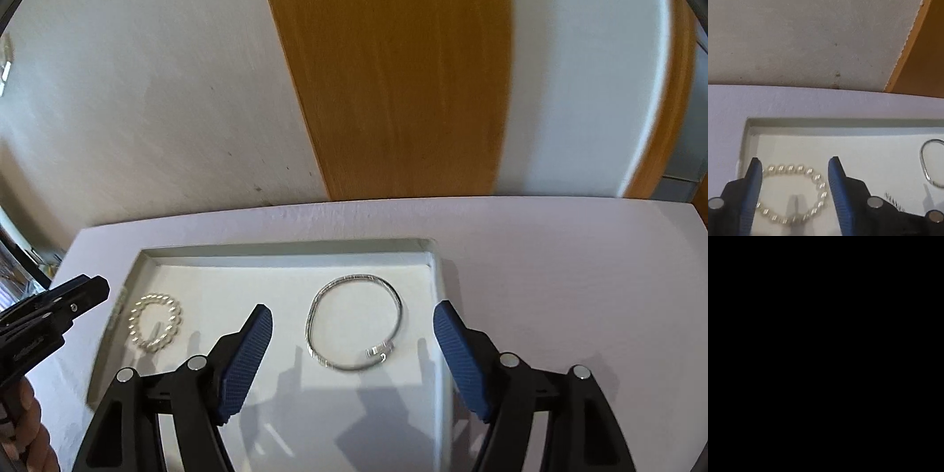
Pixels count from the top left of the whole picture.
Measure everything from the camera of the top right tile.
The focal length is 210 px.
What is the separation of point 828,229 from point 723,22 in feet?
0.827

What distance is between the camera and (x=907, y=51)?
10.30 inches

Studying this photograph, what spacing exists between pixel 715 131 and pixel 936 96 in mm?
344

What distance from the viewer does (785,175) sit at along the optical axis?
0.653 feet

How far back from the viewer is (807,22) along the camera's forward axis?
0.752ft

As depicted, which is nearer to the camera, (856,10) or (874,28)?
(856,10)

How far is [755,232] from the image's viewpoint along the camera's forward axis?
0.159 m

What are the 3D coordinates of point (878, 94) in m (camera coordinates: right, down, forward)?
(0.079, -0.035, 0.305)

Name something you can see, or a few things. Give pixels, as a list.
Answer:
- pearl bracelet [796,193]

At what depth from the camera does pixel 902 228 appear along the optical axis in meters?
0.068

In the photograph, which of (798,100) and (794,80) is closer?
(798,100)

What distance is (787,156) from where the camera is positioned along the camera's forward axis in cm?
21.3

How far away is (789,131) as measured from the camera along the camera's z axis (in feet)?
0.741

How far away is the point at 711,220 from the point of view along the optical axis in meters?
0.062

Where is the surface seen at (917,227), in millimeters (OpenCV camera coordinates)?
(39, 44, 72)

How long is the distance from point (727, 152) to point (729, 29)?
0.147m

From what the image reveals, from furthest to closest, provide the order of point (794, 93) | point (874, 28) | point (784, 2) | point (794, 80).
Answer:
point (794, 80), point (794, 93), point (874, 28), point (784, 2)
